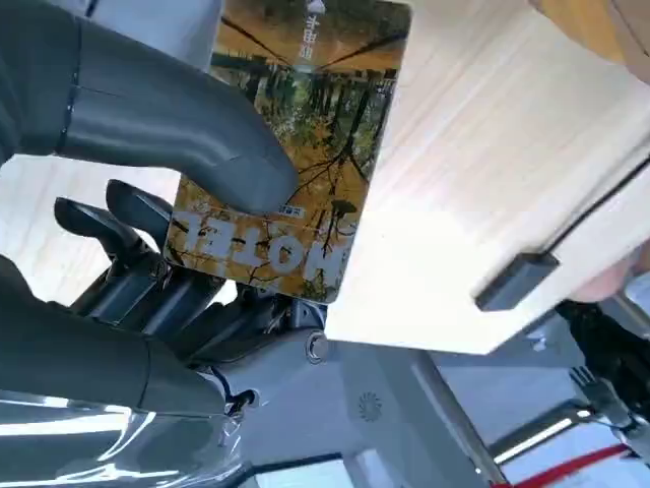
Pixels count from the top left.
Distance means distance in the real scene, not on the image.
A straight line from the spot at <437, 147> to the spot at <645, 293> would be seven hundred sixty-five millimetres long.
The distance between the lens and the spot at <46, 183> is one hundred eighty-eight millimetres.
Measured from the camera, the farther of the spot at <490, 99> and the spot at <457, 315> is the spot at <457, 315>.
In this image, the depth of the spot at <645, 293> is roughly eight hundred nineteen millimetres.
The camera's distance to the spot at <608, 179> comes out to three hundred seventy-seven millimetres.
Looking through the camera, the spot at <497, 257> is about four hundred one millimetres away.
